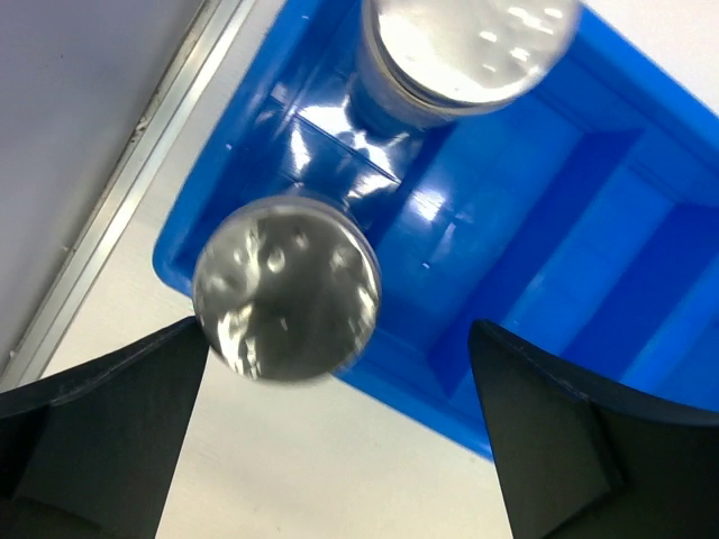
(1) Could you check if the blue bin located at column 629, row 258 is closer to the camera than 600 millimeters? Return a boolean.
Solution: True
(2) How far is the point at column 157, row 494 from me, looking through this camera?
Solution: Around 113 millimeters.
(3) camera to the point at column 267, row 304 longer than camera to the point at column 38, row 92? Return a boolean.
Solution: False
(4) Compute the depth of the point at column 542, row 481 in camera coordinates.
Solution: Around 93 millimeters.
(5) If I'm looking through this camera, how far away is the point at column 535, row 147?
Solution: Around 273 millimeters.
